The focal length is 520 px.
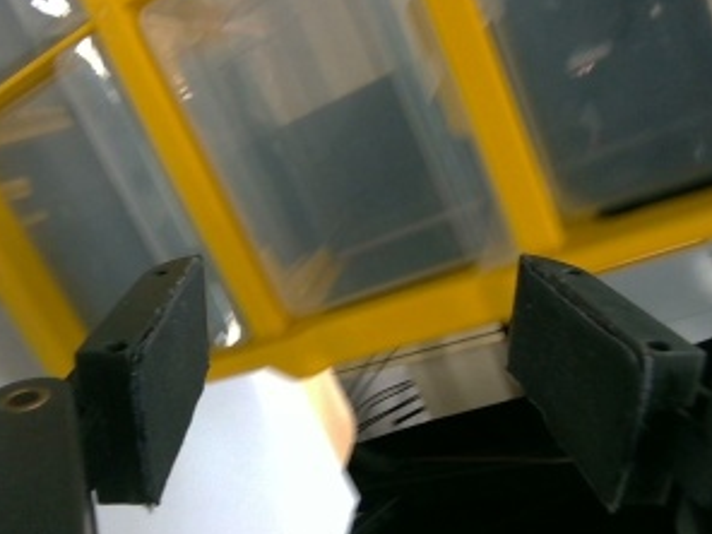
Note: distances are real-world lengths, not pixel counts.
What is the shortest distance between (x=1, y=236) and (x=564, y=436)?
207 millimetres

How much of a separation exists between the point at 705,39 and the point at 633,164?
0.033 m

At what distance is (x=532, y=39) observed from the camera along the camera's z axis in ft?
0.471

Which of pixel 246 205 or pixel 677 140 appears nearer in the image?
pixel 677 140

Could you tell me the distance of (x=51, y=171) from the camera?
0.191m

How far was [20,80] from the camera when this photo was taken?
17.1 cm

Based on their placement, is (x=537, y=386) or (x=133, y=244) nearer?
(x=537, y=386)

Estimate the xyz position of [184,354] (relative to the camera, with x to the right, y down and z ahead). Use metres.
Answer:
(-0.029, 0.015, 0.086)

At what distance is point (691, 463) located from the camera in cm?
7.0

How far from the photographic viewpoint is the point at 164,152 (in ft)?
0.550

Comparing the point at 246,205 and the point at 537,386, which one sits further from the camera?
the point at 246,205

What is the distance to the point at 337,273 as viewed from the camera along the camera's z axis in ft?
0.584

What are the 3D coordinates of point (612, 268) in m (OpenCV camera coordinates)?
(0.069, 0.000, 0.148)

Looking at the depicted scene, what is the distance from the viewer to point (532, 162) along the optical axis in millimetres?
149

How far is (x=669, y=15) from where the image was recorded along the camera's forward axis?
0.446 feet

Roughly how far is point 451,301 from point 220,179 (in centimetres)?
8.5

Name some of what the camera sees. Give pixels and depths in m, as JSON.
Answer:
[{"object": "drawers", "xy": [337, 126], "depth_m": 0.161}]

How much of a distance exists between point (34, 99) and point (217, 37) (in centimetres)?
7.6
